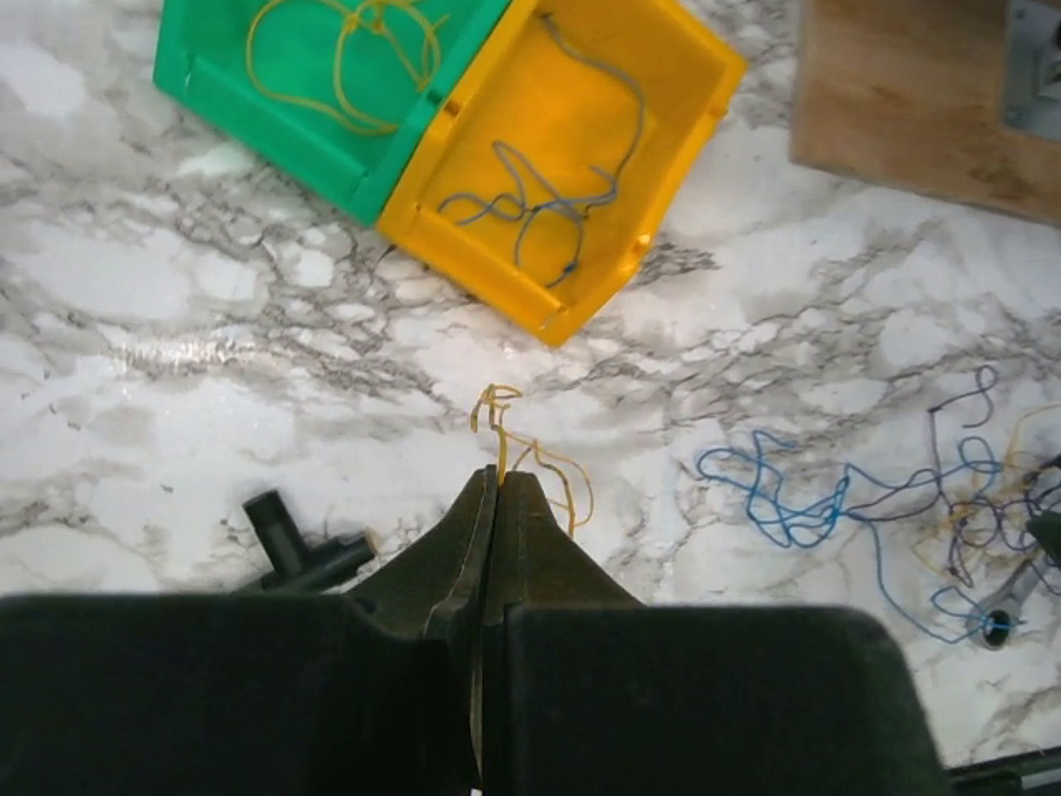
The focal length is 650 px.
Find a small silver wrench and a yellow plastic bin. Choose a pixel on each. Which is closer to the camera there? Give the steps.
Small silver wrench: at (992, 621), depth ≈ 50.5 cm
Yellow plastic bin: at (532, 98), depth ≈ 38.7 cm
Depths: 38.7 < 50.5
Answer: yellow plastic bin
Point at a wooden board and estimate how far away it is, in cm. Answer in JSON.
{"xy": [901, 75], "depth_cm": 45.9}
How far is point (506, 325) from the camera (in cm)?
39.2
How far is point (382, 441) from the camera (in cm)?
37.1
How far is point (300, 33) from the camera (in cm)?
35.1
